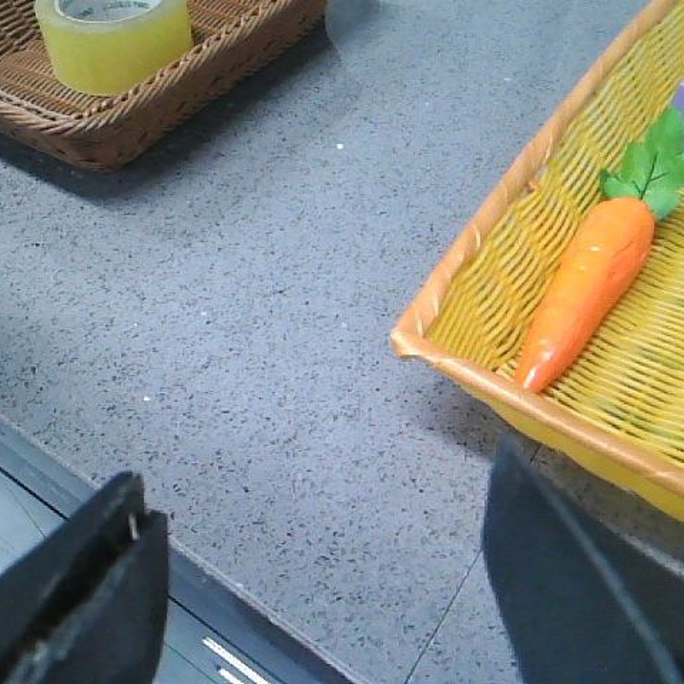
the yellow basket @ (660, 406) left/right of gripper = Right
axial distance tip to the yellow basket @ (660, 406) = 209 mm
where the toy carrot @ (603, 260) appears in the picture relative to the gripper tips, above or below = Above
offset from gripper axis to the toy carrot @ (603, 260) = 147 mm right; 24 mm down
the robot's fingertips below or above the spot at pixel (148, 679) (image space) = Above
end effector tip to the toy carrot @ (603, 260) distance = 293 mm
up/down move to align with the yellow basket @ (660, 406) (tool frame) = 85 mm down
